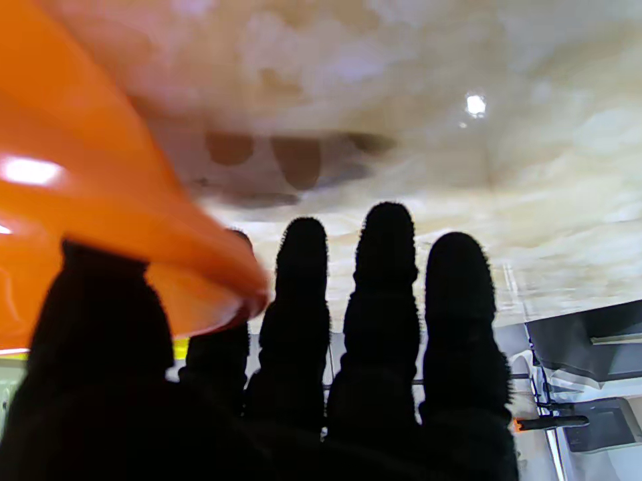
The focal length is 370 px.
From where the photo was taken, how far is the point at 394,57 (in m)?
0.085

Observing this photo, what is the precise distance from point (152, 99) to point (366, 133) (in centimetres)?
5.9

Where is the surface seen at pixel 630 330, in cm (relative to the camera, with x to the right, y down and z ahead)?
(121.4, 35.5, 149.2)

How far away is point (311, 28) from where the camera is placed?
0.076m

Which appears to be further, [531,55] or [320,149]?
[320,149]

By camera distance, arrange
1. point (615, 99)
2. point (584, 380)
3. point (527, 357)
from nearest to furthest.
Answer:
point (615, 99) < point (527, 357) < point (584, 380)

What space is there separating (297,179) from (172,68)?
5.8 cm

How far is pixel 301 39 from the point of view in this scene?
0.078 meters

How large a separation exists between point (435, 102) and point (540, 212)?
10.3cm

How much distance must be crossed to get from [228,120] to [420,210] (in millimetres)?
95

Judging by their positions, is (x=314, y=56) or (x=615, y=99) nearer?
(x=314, y=56)

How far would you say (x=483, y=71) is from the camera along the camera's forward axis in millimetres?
91

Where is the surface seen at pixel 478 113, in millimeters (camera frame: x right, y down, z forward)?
(44, -35, 106)

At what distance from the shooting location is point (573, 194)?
157mm

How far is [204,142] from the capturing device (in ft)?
0.353

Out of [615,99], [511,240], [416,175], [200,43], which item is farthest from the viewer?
[511,240]

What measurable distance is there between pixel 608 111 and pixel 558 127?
1.2 cm

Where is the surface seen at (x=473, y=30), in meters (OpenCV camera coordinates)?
(0.032, -0.045, 0.080)

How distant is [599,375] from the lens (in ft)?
4.916

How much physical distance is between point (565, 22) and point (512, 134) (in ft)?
0.125

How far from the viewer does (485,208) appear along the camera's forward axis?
16.4cm

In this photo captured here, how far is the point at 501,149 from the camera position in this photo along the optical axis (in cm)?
12.3

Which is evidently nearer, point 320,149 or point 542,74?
point 542,74
